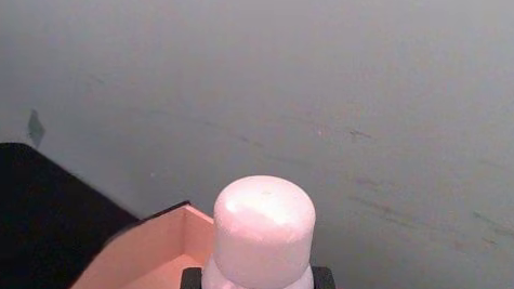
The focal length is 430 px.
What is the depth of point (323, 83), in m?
0.372
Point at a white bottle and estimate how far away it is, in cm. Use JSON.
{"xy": [257, 284], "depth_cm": 13.6}
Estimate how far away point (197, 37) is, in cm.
45.6
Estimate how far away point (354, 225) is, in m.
0.390
